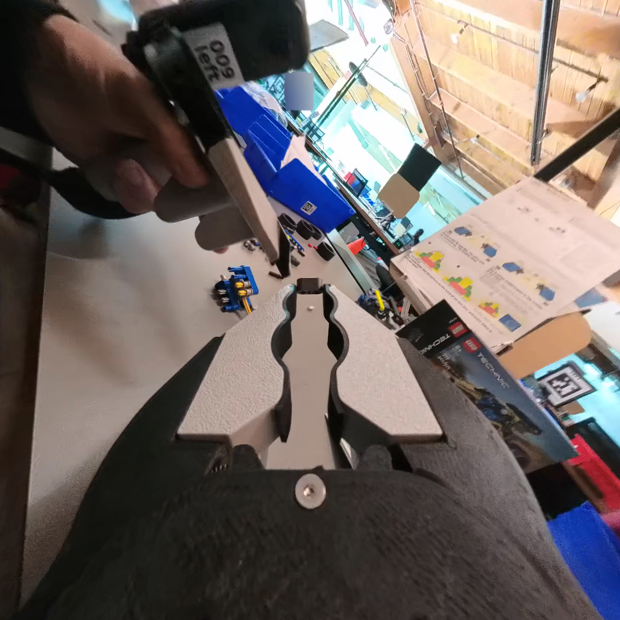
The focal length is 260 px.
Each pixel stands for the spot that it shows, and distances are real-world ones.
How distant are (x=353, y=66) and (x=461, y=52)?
2.19 metres

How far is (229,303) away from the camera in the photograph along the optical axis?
0.836ft

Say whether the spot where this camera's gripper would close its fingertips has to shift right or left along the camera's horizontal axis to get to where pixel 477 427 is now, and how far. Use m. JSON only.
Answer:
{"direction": "right", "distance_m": 0.042}

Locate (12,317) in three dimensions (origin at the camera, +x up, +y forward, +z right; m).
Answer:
(-0.004, 0.132, -0.151)

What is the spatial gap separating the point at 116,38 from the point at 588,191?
6306mm

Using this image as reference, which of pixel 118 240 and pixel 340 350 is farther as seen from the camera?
pixel 118 240

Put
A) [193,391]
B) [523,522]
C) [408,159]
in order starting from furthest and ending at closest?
1. [408,159]
2. [193,391]
3. [523,522]

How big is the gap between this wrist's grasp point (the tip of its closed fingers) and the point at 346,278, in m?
0.50

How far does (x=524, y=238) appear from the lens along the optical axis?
1.861ft

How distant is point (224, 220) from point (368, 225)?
7.603ft

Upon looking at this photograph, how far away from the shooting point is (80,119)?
16.0 cm

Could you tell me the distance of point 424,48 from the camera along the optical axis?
4431 millimetres

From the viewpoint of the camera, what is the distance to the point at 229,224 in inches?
7.30

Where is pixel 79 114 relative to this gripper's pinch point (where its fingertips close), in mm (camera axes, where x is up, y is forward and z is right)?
(104, 5, -140)

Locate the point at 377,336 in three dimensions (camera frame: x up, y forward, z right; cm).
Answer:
(-1.0, 9.5, 2.5)

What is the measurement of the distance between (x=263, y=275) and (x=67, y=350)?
0.23 meters

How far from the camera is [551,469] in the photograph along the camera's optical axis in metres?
1.37

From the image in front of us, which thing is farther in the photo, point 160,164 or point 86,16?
point 86,16

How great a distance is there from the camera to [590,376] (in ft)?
14.71

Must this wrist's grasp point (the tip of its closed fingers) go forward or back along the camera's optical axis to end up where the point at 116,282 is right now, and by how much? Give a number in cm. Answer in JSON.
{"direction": "forward", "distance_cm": 3.1}

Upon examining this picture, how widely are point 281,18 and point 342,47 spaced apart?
6.54m

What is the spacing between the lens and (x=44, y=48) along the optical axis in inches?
5.69

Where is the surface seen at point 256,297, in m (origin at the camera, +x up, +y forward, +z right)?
(0.014, 0.301, -0.061)

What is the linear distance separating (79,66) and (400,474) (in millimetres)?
243

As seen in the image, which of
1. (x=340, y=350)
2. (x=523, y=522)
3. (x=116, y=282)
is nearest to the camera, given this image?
(x=523, y=522)

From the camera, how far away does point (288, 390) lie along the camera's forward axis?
0.07 metres
